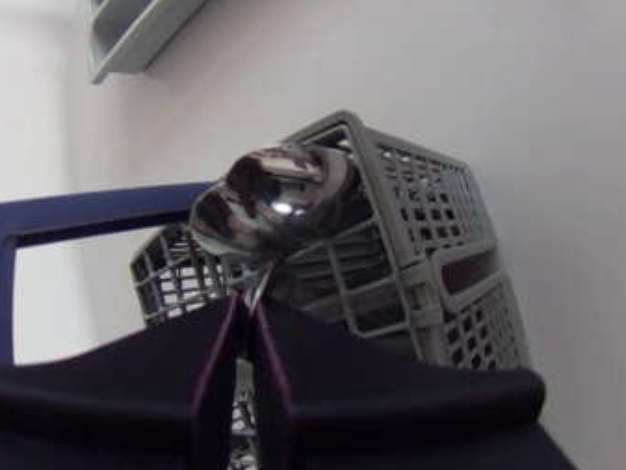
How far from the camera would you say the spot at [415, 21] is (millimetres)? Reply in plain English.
From the viewpoint of this photo, the spot at [415, 21] is 227mm away.
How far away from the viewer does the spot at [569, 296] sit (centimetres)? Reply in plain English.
The camera sees the spot at [569, 296] at a depth of 18.5cm.
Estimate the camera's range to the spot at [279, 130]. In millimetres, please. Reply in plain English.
Relative to the camera, the spot at [279, 130] sits at a depth of 301mm.
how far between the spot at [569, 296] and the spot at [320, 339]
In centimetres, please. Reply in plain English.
A straight line from the spot at [569, 296] to the spot at [320, 339] would be 17.2cm long.
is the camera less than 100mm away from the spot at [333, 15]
No.
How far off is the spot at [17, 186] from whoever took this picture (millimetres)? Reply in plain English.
From the viewpoint of this photo, the spot at [17, 186] is 519mm away.
